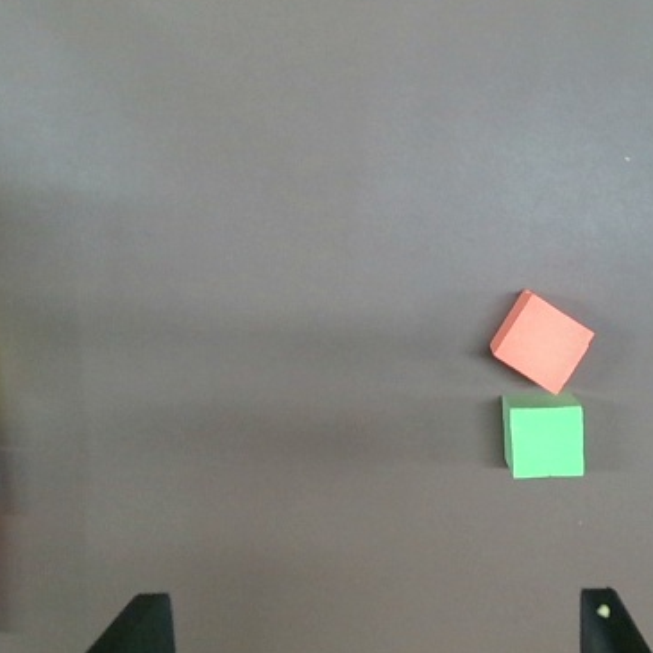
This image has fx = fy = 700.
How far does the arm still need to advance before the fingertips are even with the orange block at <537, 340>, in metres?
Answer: 0.392 m forward.
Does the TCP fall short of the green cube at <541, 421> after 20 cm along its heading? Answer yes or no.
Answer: Yes
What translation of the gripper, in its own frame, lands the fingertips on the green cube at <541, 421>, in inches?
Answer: It's 4.3 in to the right, 1.8 in down and 15.5 in forward in the gripper's frame.
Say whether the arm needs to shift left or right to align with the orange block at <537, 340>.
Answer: I'd say right.
